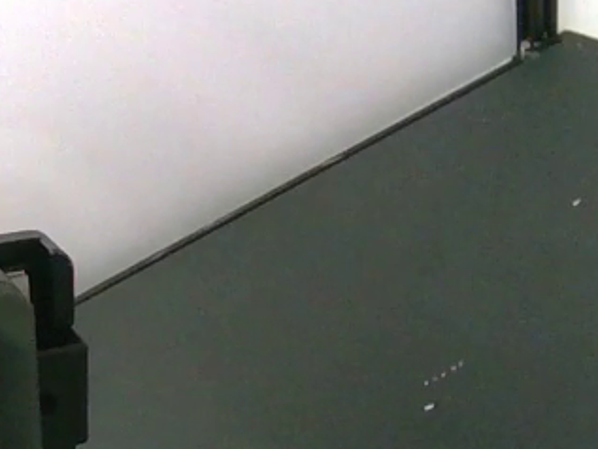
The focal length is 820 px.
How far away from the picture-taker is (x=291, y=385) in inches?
22.32

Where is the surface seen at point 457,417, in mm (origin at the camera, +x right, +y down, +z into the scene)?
(97, 121, 524)

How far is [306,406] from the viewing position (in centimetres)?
55.0

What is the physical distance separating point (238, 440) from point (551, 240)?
278 mm

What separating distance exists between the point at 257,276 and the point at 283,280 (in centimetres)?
2.3

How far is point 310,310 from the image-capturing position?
625 millimetres

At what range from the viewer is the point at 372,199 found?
0.721m

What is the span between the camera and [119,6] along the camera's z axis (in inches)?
25.98

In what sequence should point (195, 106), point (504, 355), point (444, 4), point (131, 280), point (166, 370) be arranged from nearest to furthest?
1. point (504, 355)
2. point (166, 370)
3. point (131, 280)
4. point (195, 106)
5. point (444, 4)

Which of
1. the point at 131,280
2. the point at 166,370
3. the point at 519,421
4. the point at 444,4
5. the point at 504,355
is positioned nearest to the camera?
the point at 519,421

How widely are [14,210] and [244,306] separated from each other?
0.714ft

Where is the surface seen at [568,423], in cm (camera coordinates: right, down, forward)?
(15.8, 11.9, 50.8)

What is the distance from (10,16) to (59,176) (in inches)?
5.54

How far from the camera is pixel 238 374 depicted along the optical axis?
0.585 m

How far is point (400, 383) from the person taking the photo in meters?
0.552

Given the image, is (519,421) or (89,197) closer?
(519,421)

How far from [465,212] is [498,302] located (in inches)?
4.23

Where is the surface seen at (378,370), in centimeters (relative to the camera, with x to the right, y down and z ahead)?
(5.2, 10.0, 56.5)

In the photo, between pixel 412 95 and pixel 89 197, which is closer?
pixel 89 197

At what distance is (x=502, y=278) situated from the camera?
2.022ft

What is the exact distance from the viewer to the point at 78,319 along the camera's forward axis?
66.3 centimetres

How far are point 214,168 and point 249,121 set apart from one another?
0.055 metres
